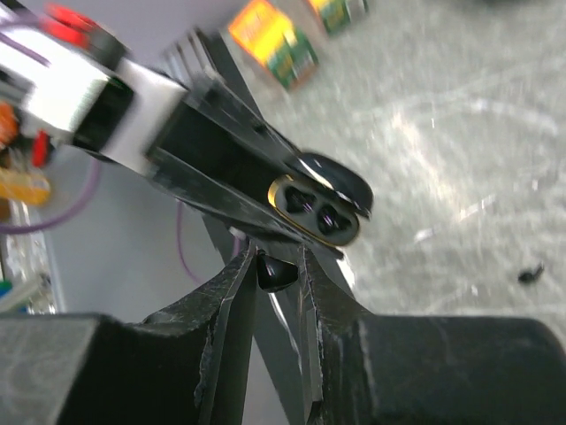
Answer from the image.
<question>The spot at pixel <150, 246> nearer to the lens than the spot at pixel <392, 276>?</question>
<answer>no</answer>
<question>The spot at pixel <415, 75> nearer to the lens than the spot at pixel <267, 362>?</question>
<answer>no</answer>
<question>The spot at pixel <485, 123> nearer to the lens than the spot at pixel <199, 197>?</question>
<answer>no</answer>
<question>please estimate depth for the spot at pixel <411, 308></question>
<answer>0.432 m</answer>
